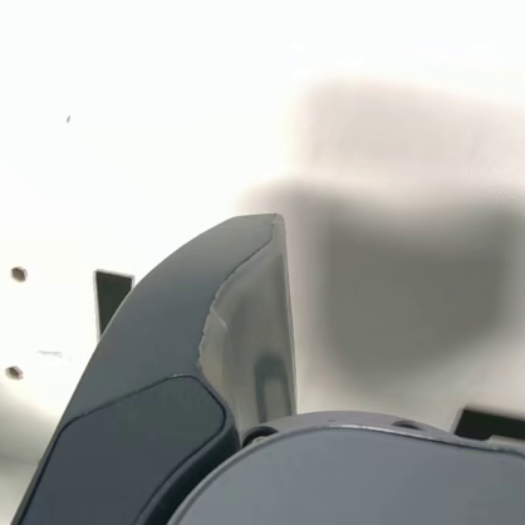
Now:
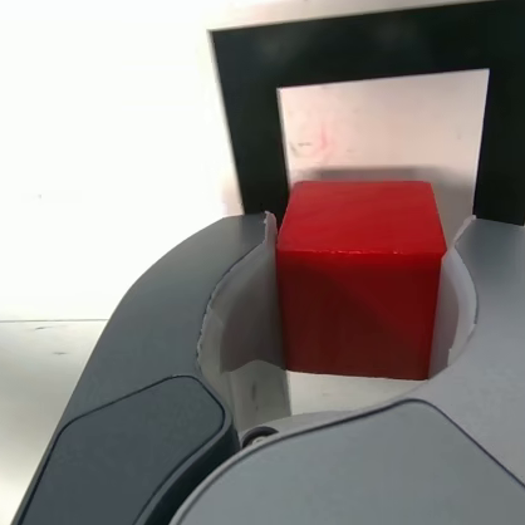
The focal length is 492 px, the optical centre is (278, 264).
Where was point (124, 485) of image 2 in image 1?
on the gripper
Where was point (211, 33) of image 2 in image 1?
[461, 409]
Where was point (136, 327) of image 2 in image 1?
on the gripper
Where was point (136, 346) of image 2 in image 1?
on the gripper
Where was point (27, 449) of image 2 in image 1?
out of view
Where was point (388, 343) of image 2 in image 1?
out of view
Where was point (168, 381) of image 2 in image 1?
on the gripper
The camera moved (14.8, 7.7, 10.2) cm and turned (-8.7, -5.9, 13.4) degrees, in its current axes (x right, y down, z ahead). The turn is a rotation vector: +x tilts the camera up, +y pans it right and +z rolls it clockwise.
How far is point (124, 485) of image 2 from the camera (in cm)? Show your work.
Same point in image 1: it moves with the camera, so can't triangulate
Estimated depth ~ 6.2 cm
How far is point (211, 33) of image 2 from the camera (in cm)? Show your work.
Same point in image 1: (461, 409)
Lens distortion: small
Corrected for the turn = (461, 409) rotated by (8.7, 5.9, -13.4) degrees = (536, 284)
Parallax in x = 536 - 211 = 325 px
Pixels from centre = 536 - 278 = 258 px
Depth = (focal length * move right - pixels from centre * move ahead) / parallax = (492 * 14.8 - 258 * 10.2) / 325 = (7281.6 - 2631.6) / 325 = 4650 / 325 = 14.3 cm
